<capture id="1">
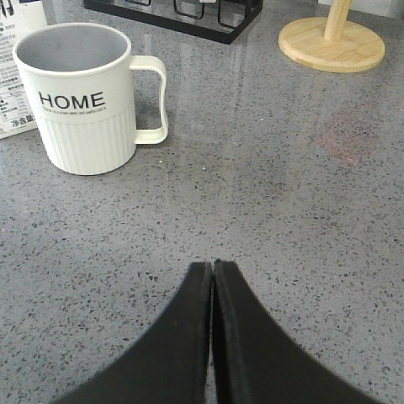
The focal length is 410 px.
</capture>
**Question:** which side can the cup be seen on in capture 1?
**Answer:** Left

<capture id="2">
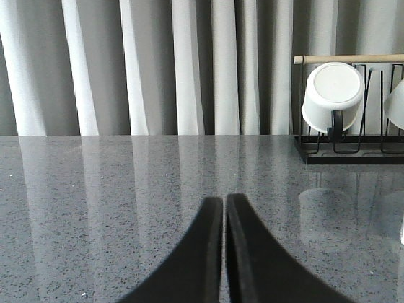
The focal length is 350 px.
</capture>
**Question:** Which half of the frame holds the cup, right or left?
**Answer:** Right

